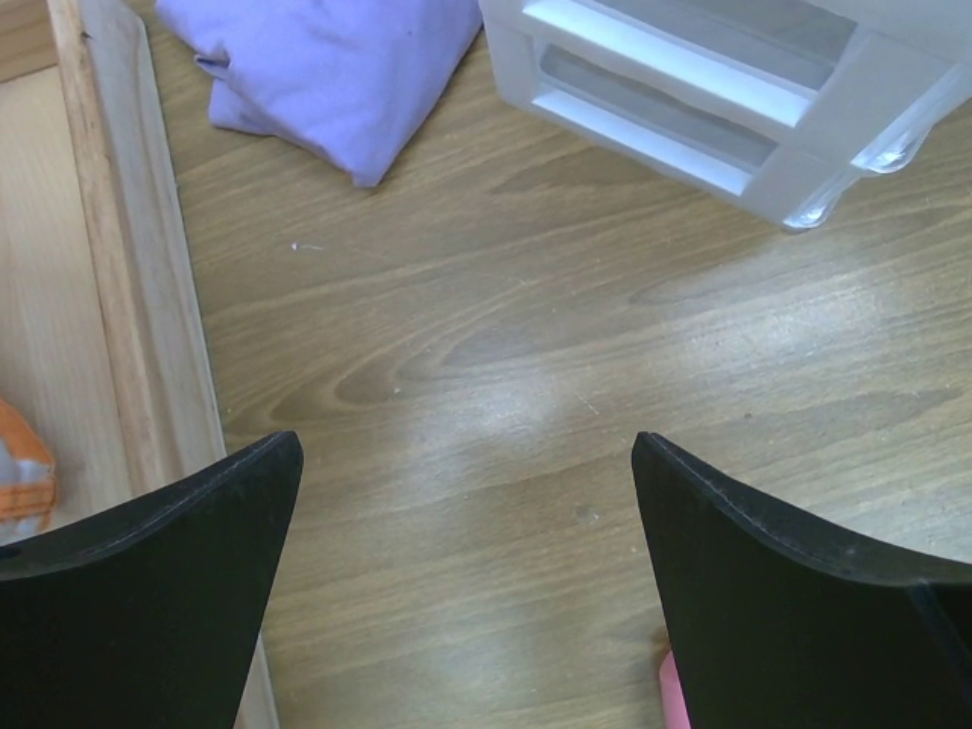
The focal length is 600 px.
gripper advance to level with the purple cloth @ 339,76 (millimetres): 199
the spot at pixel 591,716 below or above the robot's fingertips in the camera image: below
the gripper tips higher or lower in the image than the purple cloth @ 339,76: lower
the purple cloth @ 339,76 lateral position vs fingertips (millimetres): 63 to the left
